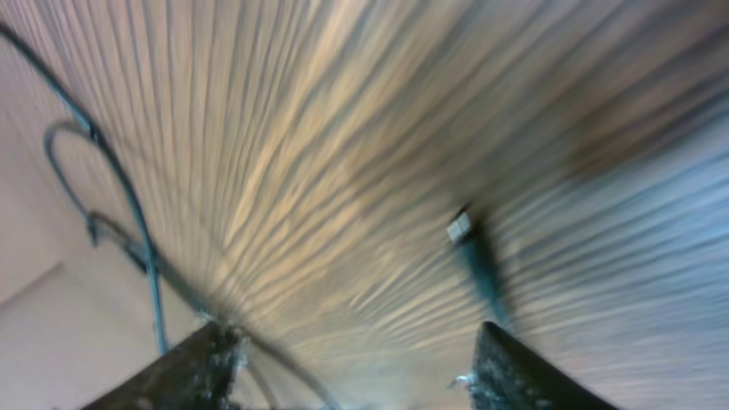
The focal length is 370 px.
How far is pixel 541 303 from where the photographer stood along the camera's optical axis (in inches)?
4.58

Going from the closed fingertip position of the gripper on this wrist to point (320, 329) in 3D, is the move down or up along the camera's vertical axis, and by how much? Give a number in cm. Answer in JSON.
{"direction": "down", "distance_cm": 4.7}

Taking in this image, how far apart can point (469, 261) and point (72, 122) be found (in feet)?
0.828

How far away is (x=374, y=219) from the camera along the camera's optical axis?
133 mm

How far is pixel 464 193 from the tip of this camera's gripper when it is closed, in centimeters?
4.8

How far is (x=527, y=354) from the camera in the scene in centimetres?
7.4

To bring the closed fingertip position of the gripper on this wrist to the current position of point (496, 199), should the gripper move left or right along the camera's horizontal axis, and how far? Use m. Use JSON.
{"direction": "right", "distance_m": 0.036}

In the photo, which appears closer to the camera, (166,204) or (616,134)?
(616,134)

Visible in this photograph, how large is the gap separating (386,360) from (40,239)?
35.28 inches

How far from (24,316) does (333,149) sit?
1099mm

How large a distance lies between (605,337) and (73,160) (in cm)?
34.9

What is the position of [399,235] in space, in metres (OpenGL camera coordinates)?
(0.013, -0.011, -0.132)

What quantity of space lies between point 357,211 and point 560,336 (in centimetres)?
8.1

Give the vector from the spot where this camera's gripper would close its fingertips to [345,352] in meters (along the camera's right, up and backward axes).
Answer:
(-0.010, -0.064, -0.149)

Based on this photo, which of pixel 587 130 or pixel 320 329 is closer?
pixel 587 130

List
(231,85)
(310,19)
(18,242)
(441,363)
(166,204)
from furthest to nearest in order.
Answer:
1. (18,242)
2. (166,204)
3. (441,363)
4. (231,85)
5. (310,19)

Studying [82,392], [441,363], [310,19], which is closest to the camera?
[310,19]

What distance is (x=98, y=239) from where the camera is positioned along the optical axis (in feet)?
1.477

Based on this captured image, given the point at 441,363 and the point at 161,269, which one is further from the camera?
the point at 161,269

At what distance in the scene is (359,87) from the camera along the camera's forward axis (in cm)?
9.9

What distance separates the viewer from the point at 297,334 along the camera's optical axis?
273 mm

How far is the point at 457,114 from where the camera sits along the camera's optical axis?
0.089 m

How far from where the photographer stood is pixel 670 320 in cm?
9.6

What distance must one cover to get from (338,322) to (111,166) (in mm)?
182

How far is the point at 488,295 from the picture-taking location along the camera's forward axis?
0.418 feet

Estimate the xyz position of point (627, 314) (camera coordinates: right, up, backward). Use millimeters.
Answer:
(74, -31, -102)

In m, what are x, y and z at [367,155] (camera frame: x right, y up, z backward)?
(0.002, 0.015, -0.114)
